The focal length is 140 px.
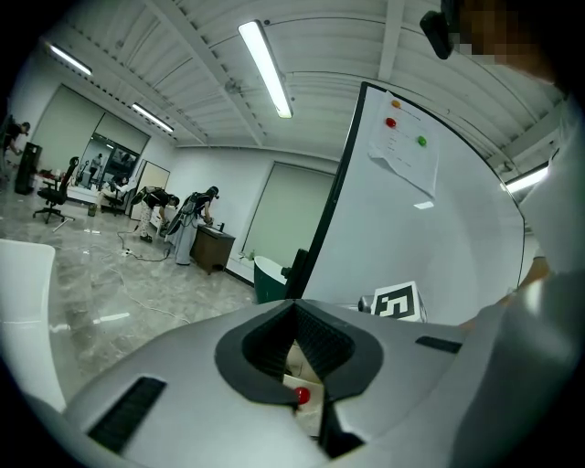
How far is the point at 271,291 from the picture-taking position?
1625mm

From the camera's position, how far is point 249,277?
254.9 cm

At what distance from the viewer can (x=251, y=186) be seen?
2.727 m

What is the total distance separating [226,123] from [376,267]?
3447 millimetres

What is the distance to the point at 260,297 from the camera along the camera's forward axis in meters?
1.726

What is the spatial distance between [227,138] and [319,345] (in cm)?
398.9

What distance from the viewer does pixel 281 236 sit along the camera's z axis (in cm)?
257.3

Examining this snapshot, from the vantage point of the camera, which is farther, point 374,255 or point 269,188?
point 269,188

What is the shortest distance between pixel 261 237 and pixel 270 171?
137.3 cm

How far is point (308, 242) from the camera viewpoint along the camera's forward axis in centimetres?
247.7

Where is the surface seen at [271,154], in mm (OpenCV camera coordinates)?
(-472, -1710, 2728)

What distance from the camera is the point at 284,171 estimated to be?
8.804ft

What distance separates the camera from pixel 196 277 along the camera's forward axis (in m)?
1.942

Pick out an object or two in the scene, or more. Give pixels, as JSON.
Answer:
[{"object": "red cap", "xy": [301, 394]}]

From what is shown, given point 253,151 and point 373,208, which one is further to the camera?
point 253,151

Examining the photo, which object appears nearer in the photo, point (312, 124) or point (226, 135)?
point (312, 124)

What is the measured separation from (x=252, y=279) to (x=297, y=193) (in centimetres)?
187.1

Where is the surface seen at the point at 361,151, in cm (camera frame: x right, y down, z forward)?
(15.6, -18.8, 26.8)
